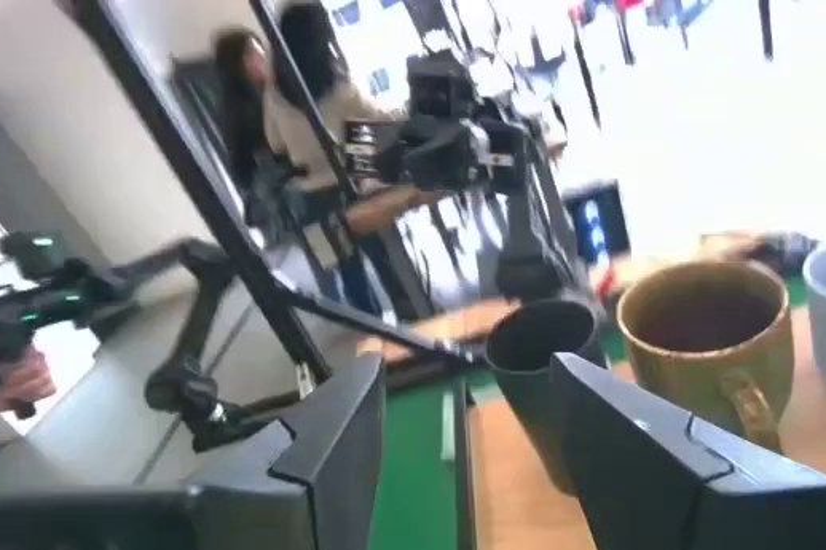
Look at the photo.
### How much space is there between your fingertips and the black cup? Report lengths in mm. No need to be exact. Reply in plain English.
From the end effector fingertips to the black cup it is 283 millimeters.

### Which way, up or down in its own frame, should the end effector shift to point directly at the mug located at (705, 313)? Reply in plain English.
To aim directly at the mug located at (705, 313), the end effector must shift, in its own frame, down.

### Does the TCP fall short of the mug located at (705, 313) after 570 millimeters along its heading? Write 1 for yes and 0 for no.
0

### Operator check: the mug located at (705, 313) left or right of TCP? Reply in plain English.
The lateral correction needed for the mug located at (705, 313) is to the right.

